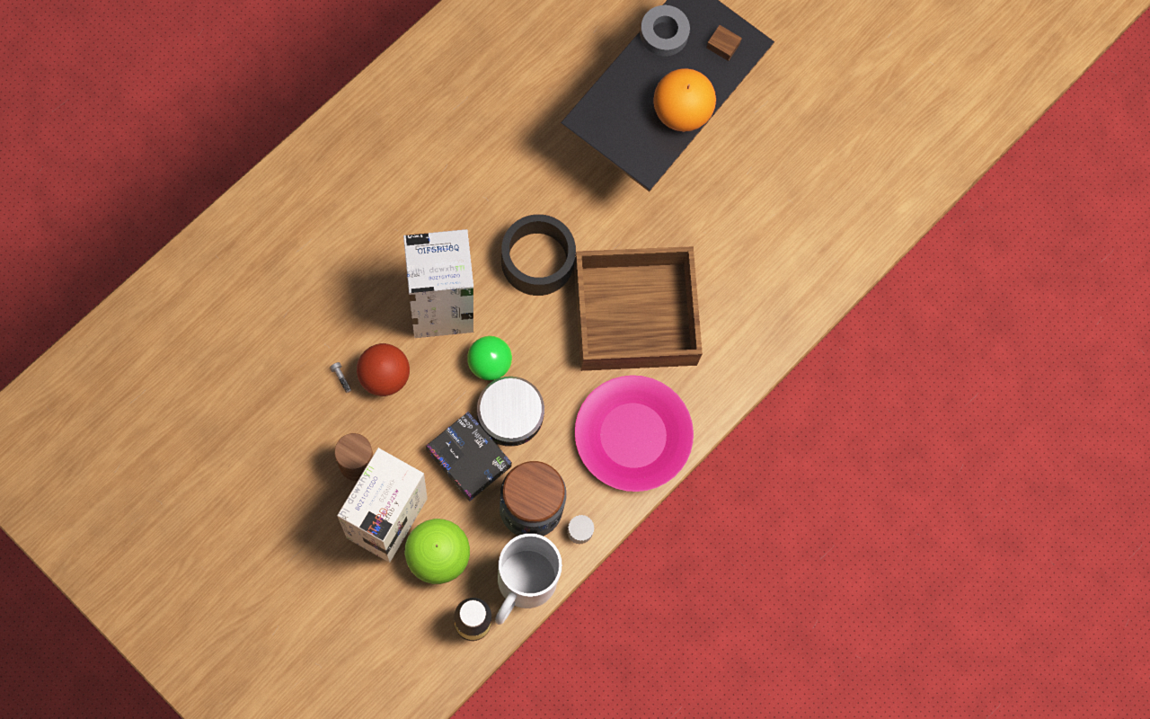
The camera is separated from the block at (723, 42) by 7.3 ft.
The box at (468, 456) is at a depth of 7.2 ft.
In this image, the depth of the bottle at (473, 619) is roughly 6.8 ft.
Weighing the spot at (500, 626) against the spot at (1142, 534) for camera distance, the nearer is the spot at (500, 626).
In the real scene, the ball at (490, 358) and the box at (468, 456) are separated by 0.4 ft, point to point.
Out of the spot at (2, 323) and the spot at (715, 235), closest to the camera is the spot at (715, 235).
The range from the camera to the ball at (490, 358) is 7.2 ft.
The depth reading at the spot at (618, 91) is 7.3 ft.
